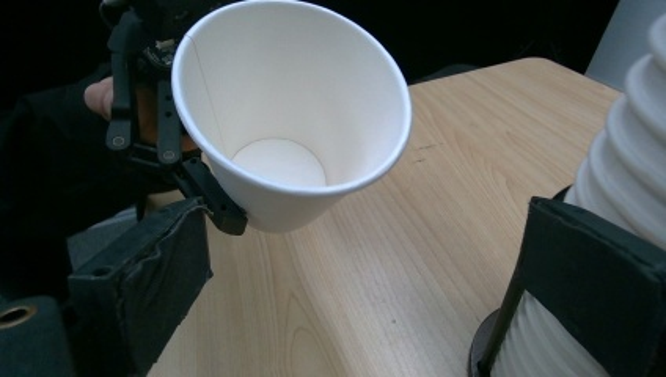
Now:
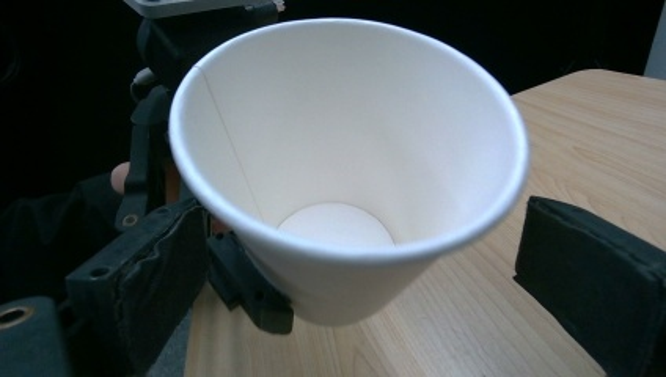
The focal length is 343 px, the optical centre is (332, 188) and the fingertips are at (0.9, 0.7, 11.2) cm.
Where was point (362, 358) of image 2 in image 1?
[295, 301]
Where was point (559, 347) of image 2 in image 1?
[455, 300]
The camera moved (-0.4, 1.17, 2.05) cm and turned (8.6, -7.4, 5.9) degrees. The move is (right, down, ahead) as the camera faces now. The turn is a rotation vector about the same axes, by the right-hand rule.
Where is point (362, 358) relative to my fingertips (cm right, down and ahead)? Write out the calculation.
Match in image 1: (295, 301)
Lens distortion: small
Without the rotation = (295, 301) rotated by (-8.6, 7.4, -5.9) degrees = (354, 362)
Parallax in x = 354 - 362 = -8 px, too small to triangulate
Estimated depth ≈ 22.9 cm
Right of the camera ≈ 2.0 cm
Down from the camera ≈ 11.5 cm
Offset = (right, down, depth) - fingertips = (2.0, 11.5, 22.9) - (0.9, 0.7, 11.2) = (1.1, 10.8, 11.7) cm
Between the fingers? no
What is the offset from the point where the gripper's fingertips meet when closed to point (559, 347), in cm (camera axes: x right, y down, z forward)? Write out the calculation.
Match in image 1: (455, 300)
Lens distortion: small
Without the rotation = (455, 300) rotated by (-8.6, 7.4, -5.9) degrees = (533, 352)
Parallax in x = 533 - 559 = -26 px
Pixels from centre = 533 - 332 = 201 px
Depth = (focal length * move right - pixels from centre * move ahead) / parallax = (343 * (-0.4) - 201 * 2.05) / (-26) = (-137.2 - 412.05) / (-26) = -549.25 / (-26) = 21.1 cm
Right of the camera ≈ 14.2 cm
Down from the camera ≈ 10.0 cm
Offset = (right, down, depth) - fingertips = (14.2, 10.0, 21.1) - (0.9, 0.7, 11.2) = (13.3, 9.3, 9.9) cm
Between the fingers? no
